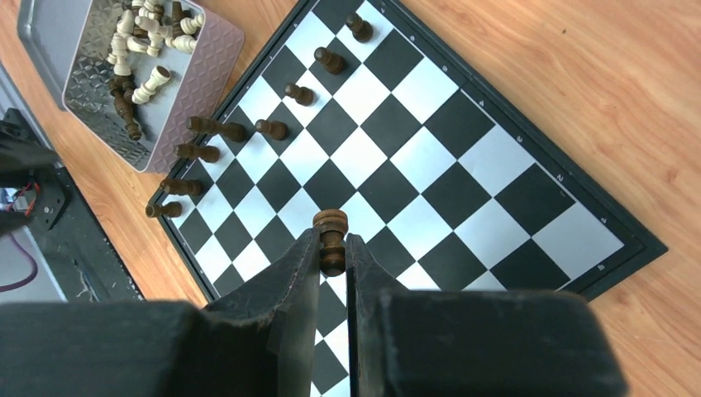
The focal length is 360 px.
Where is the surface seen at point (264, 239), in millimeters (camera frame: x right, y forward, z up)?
(-74, 322, -39)

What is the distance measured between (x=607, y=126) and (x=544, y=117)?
3.8 cm

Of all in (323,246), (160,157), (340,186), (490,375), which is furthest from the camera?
(160,157)

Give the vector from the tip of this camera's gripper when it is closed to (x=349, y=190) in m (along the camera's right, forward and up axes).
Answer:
(0.008, 0.138, 0.023)

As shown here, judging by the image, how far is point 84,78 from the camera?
414 mm

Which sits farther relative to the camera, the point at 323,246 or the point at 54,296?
the point at 54,296

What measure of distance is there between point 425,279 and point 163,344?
0.25 metres

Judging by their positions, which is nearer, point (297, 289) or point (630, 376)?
point (297, 289)

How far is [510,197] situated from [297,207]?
0.551 ft

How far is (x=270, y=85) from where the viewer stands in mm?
318

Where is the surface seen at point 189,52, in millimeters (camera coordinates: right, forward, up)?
(-168, 377, 154)

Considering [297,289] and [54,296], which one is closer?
[297,289]

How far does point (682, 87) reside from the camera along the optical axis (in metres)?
0.22

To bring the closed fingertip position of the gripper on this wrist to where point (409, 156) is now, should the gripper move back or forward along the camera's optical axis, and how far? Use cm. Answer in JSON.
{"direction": "forward", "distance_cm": 11.7}

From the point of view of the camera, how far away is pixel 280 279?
0.09 m

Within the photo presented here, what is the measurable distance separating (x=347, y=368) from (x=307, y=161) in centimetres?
17.4

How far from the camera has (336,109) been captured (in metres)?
0.29

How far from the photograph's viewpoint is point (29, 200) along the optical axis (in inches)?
20.36

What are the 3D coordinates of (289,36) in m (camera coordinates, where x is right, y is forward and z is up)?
(-0.050, 0.310, 0.140)

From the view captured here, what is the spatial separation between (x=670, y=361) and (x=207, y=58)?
42.2 cm

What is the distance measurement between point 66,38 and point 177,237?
353 millimetres

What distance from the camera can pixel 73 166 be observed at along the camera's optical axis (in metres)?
0.48

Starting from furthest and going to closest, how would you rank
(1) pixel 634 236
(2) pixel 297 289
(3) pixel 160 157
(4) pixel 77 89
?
(4) pixel 77 89, (3) pixel 160 157, (1) pixel 634 236, (2) pixel 297 289

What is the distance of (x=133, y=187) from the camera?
430 mm

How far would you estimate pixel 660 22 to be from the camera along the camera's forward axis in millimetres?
221

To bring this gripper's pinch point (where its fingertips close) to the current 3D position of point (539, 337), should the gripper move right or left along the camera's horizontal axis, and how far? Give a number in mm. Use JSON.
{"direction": "right", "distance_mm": 23}

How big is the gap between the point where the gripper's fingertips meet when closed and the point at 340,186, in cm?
14.3
